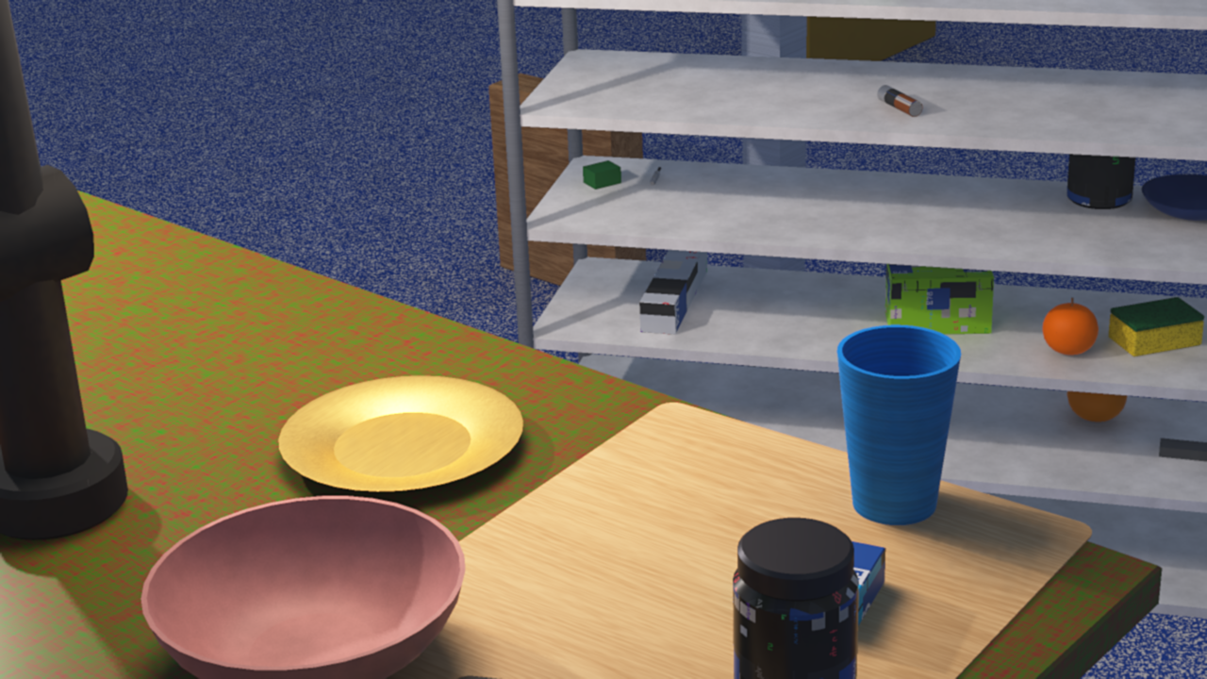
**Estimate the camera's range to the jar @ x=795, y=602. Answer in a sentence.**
The camera is 0.928 m from the jar @ x=795, y=602.

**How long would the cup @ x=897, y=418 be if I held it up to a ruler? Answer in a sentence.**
It's about 0.122 m long.

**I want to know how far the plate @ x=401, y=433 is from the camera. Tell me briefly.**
Around 1.333 m.

